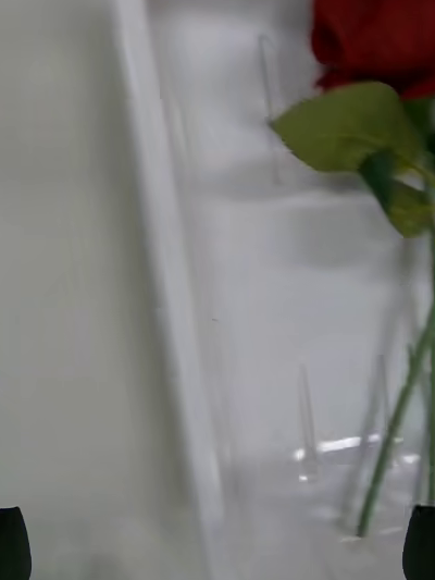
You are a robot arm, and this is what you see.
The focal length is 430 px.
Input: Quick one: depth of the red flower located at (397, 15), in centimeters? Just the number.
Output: 17.2
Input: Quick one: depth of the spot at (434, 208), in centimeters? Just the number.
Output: 20.6
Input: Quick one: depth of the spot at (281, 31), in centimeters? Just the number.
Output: 22.2
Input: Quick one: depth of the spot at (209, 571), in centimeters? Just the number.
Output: 22.2
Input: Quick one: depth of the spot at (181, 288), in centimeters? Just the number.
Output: 20.5
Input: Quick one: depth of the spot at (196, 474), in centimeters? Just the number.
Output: 21.6
